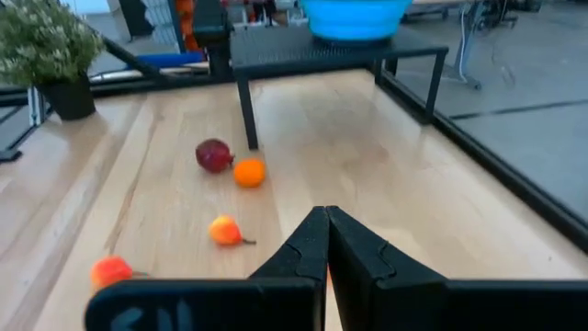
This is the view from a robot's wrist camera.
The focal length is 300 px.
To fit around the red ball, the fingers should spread 4.7 cm.
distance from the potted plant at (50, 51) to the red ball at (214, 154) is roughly 34.5 cm
